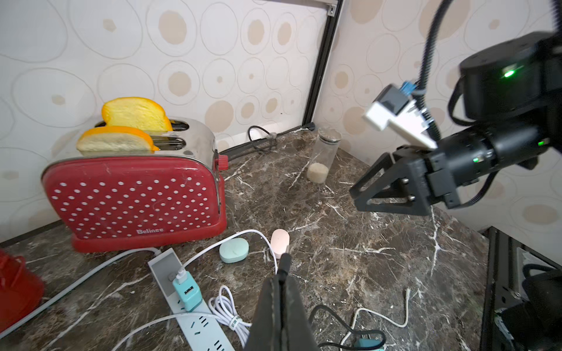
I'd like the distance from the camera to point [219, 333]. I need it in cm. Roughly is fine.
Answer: 30cm
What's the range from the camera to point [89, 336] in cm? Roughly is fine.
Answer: 30cm
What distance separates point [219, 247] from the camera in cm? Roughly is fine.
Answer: 43cm
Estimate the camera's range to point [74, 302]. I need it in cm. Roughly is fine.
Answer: 32cm
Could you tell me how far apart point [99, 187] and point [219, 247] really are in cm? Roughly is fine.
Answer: 23cm
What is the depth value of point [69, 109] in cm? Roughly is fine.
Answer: 38cm
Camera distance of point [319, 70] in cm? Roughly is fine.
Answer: 80cm
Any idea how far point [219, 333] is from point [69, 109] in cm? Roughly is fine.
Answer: 47cm
